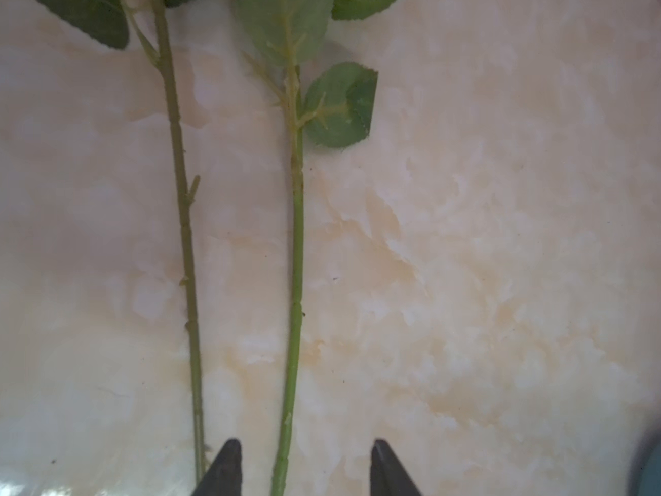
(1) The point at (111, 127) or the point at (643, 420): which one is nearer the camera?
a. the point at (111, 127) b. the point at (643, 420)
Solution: a
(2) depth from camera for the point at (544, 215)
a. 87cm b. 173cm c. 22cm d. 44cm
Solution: c
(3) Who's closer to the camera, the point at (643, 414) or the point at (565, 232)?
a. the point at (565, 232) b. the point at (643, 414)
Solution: a
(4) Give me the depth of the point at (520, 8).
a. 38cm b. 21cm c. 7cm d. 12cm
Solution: b
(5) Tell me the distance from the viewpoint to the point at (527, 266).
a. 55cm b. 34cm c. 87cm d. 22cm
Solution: d
